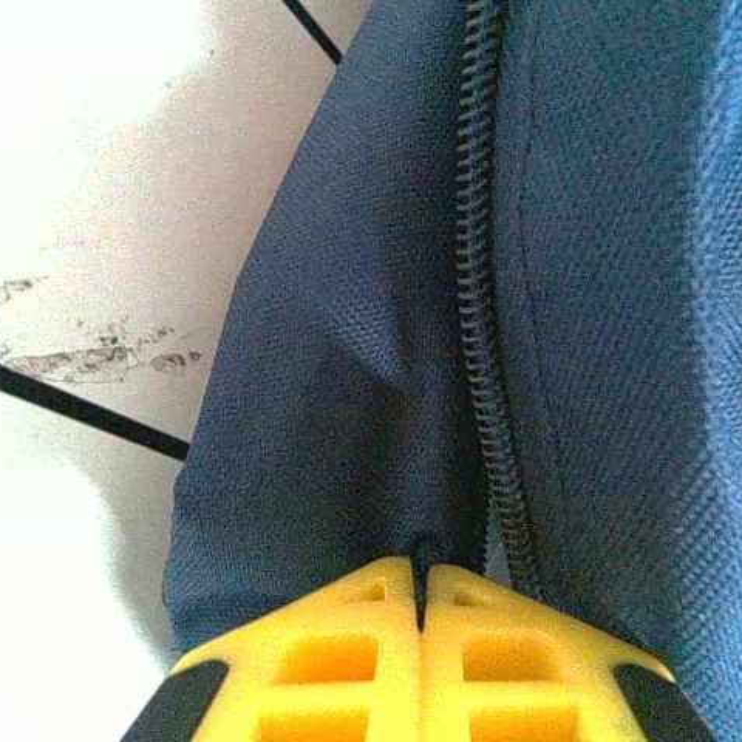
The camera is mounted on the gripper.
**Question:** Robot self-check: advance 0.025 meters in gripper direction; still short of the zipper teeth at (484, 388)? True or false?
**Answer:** false

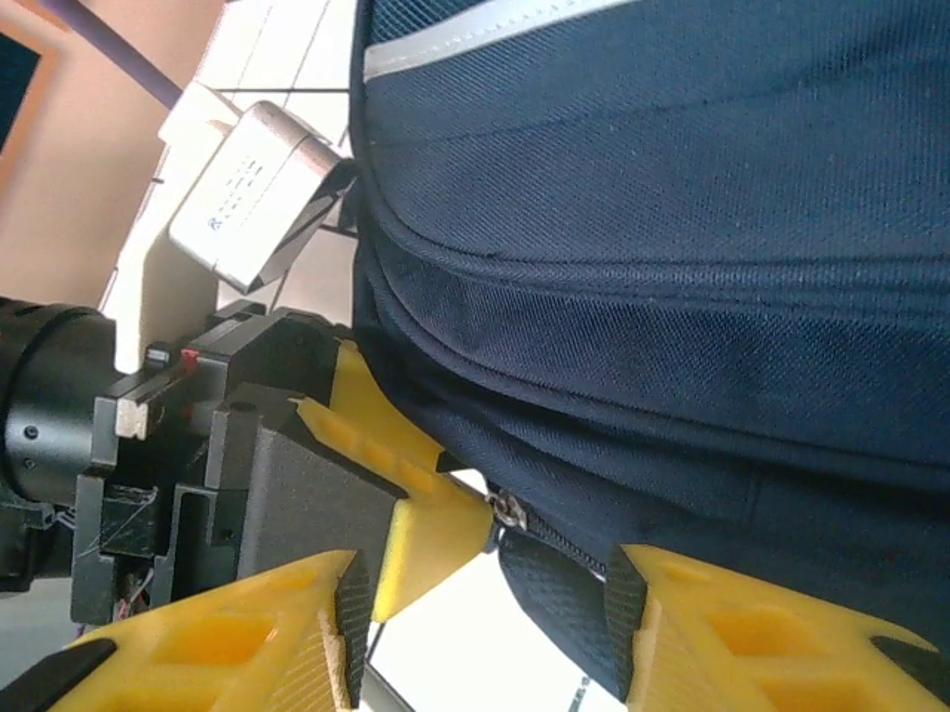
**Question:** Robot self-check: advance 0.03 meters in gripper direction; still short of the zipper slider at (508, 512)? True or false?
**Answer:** true

